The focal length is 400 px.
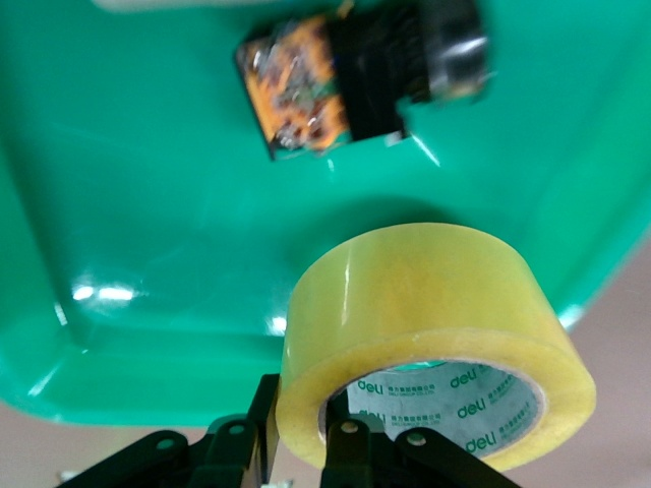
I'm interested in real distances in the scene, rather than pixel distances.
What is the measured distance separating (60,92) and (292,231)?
9.5 centimetres

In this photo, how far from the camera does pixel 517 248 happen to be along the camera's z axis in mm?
186

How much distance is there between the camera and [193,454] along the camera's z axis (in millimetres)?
112

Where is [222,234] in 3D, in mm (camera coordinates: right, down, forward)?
(-46, -6, 170)

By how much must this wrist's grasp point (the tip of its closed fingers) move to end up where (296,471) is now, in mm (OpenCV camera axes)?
(-18, 131, 175)

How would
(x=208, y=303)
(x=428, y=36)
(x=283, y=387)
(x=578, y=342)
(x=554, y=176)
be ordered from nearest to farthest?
(x=428, y=36) < (x=283, y=387) < (x=554, y=176) < (x=208, y=303) < (x=578, y=342)

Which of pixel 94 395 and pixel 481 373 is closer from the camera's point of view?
pixel 481 373

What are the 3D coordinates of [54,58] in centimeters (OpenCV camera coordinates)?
(-8.5, -5.9, 12.1)

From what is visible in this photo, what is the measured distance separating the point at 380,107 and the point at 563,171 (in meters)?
0.10

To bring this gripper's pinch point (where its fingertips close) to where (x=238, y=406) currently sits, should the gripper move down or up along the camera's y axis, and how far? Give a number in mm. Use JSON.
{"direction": "down", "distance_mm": 25}

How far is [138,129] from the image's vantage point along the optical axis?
0.14 meters

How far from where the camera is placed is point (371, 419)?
17.3 centimetres

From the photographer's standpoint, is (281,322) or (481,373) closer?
(481,373)

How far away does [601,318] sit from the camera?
0.23 m

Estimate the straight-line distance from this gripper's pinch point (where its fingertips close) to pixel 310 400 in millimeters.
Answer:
36

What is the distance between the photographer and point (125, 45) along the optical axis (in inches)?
4.71

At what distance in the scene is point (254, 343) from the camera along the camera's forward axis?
8.63 inches

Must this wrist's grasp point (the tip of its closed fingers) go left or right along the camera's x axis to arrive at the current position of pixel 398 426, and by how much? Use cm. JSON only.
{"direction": "right", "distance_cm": 4.2}

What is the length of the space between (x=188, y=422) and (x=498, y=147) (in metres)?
0.20

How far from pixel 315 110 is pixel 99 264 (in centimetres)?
12.8

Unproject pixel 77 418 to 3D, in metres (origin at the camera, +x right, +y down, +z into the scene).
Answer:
(-0.129, 0.088, 0.201)

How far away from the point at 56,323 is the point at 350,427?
0.16 metres

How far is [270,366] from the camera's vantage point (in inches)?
8.98

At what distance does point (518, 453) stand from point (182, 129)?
6.99 inches

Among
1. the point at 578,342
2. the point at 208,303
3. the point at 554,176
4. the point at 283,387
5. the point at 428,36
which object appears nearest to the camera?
the point at 428,36

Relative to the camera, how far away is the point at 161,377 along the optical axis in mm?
215

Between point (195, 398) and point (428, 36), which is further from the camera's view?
point (195, 398)
